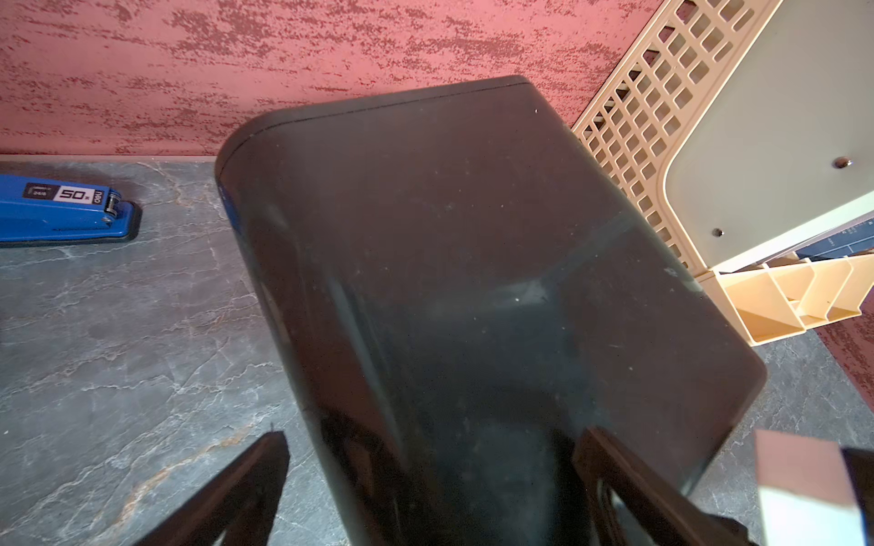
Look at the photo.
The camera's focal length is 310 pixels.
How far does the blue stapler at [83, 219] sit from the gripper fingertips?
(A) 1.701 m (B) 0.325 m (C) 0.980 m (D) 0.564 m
(B)

